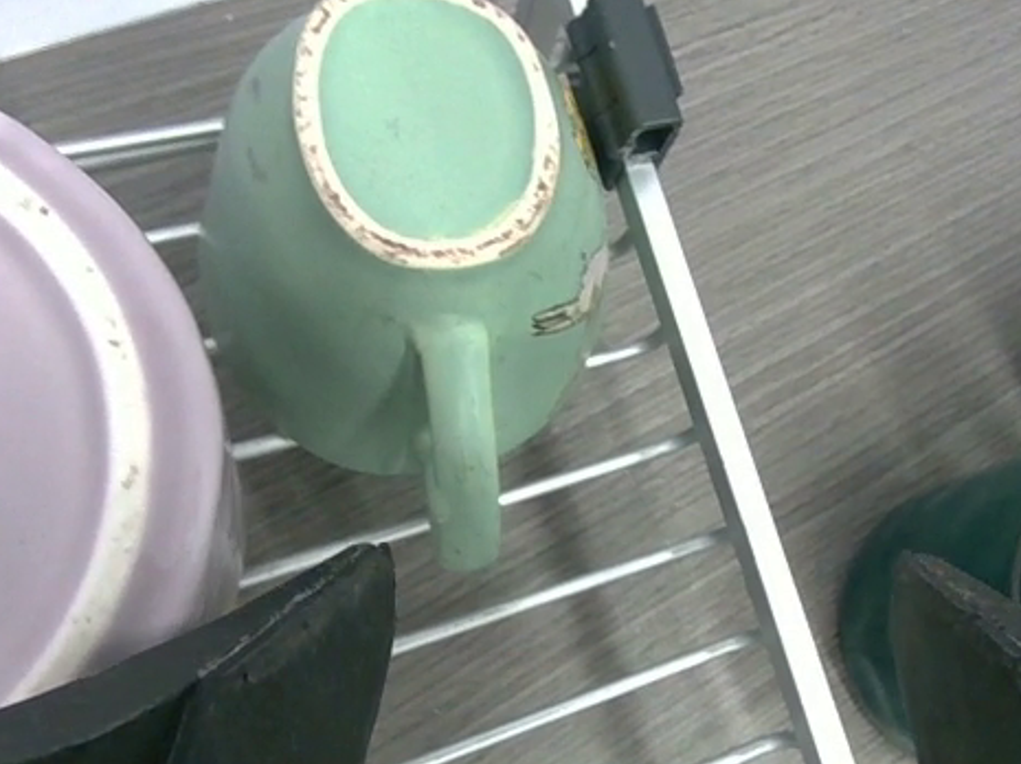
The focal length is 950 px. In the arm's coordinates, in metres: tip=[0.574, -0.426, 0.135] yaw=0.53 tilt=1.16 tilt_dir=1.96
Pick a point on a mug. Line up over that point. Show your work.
Mug: pixel (400, 251)
Spot straight below the gripper: (529, 631)
Error right in the picture: about -0.040 m
Error up in the picture: about 0.047 m
Picture right, in the arm's axes = (cos(yaw), sin(yaw)) = (cos(0.53), sin(0.53)) = (0.863, 0.506)
Picture up, in the arm's axes = (-sin(yaw), cos(yaw)) = (-0.506, 0.863)
Move = error right * picture right + error up * picture up = -0.040 * (0.863, 0.506) + 0.047 * (-0.506, 0.863) = (-0.058, 0.020) m
New position = tip + move = (0.574, -0.426) + (-0.058, 0.020) = (0.516, -0.406) m
Distance to move = sqrt((-0.058)^2 + 0.020^2) = 0.061 m
Lined up to begin with (within 0.02 m)? 0.061 >= 0.02, so no
